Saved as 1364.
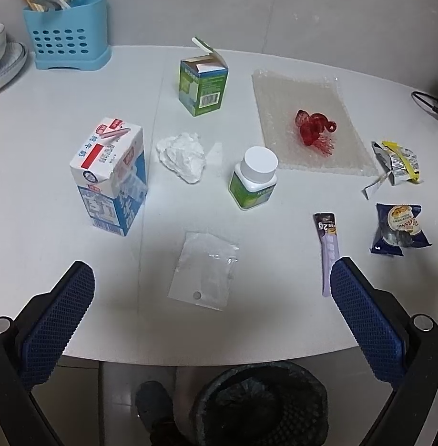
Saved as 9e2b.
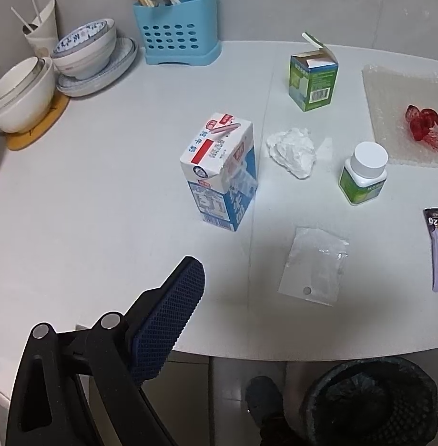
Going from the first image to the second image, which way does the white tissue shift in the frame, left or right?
Right

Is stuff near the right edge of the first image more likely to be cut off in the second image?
Yes

